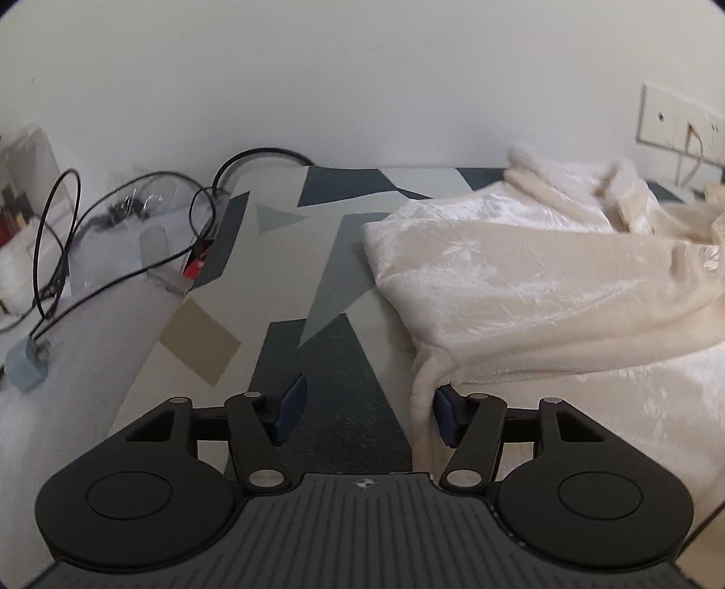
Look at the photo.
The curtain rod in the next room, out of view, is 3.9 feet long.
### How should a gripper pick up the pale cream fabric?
Pinch a raised fold gently and lift slowly so the soft fabric doesn't snag or get pulled.

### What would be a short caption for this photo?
Gripper facing a draped cream cloth

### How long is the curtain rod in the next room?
The curtain rod is 3.9 feet long.

### Camera-to-point at (228, 334) range, in millimetres?
228 mm

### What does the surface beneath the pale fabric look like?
It has a geometric pattern of angular shapes in dark grey, lighter grey and beige.

